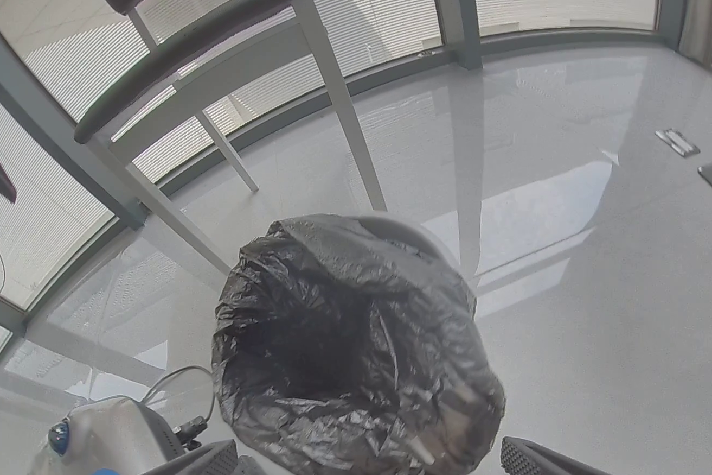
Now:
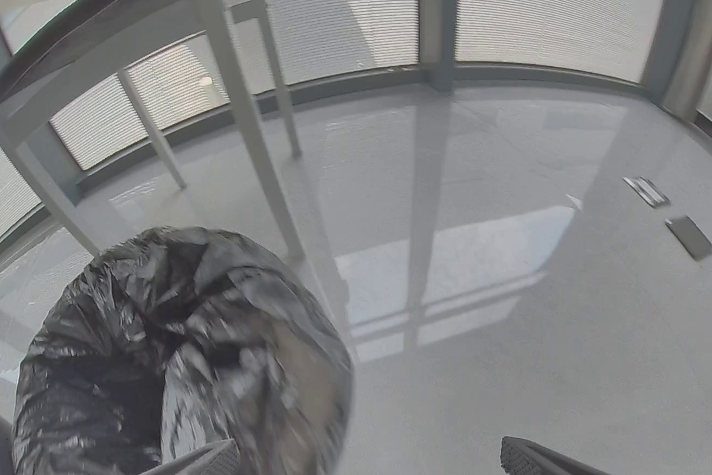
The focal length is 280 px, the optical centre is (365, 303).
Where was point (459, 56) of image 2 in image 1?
[482, 32]
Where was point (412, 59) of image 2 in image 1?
[436, 42]
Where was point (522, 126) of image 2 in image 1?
[553, 92]
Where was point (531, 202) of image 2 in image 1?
[574, 164]
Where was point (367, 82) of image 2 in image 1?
[400, 69]
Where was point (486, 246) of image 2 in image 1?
[542, 206]
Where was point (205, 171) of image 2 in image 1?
[272, 172]
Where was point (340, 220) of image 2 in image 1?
[413, 199]
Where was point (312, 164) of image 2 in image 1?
[372, 153]
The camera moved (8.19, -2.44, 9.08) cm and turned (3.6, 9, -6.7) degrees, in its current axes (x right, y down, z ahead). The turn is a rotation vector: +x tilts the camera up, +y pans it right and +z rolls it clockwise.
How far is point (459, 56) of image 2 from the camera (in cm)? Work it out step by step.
Match in image 1: (482, 32)
Lens distortion: too large to triangulate
Depth ≈ 86.5 cm
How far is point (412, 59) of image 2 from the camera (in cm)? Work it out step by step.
Match in image 1: (436, 42)
Lens distortion: too large to triangulate
Depth ≈ 85.7 cm
